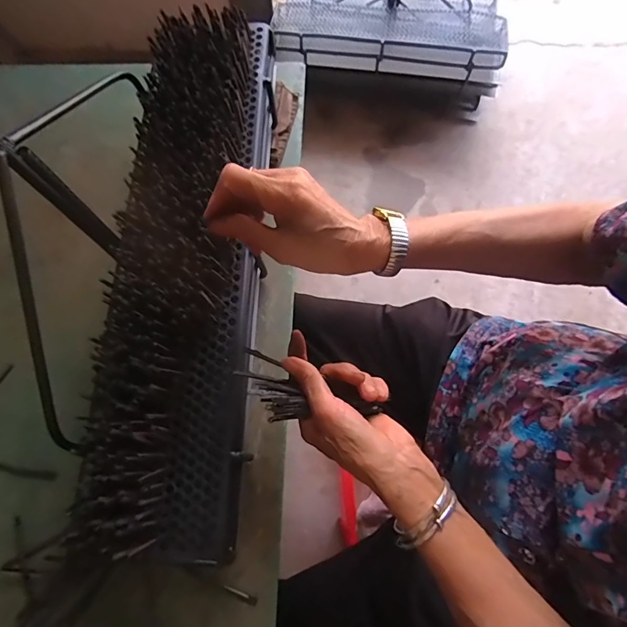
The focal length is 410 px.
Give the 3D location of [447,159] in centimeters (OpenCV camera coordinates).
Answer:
(42.6, -49.2, 134.7)

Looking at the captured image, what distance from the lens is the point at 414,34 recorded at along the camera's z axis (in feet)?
3.957

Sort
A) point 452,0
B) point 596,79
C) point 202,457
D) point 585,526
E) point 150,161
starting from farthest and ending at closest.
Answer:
point 596,79 > point 452,0 > point 150,161 > point 202,457 > point 585,526

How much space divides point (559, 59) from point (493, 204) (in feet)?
1.846

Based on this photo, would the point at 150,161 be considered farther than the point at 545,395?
Yes

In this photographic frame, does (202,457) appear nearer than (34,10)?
Yes

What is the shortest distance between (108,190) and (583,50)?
5.348 feet

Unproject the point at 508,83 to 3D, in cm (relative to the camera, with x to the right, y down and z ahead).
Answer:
(60.0, -70.8, 131.1)

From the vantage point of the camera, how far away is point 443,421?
1.610ft

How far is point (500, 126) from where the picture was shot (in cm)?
132.3

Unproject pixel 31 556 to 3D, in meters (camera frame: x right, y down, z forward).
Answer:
(-0.297, 0.256, 0.418)

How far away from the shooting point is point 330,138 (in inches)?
56.22

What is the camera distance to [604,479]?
28.7 centimetres

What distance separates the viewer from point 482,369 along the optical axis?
0.480m

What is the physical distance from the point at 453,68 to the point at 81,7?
1290 millimetres

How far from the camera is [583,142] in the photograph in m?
1.355

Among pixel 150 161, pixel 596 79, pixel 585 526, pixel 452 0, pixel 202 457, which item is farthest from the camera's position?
pixel 596 79

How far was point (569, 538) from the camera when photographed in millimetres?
302

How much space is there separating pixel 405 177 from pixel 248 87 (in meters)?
0.904

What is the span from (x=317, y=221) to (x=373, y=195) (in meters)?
0.993

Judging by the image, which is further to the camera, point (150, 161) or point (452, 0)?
point (452, 0)

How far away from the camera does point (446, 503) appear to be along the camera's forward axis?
31.0 centimetres

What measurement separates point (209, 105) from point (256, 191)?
8.35 inches
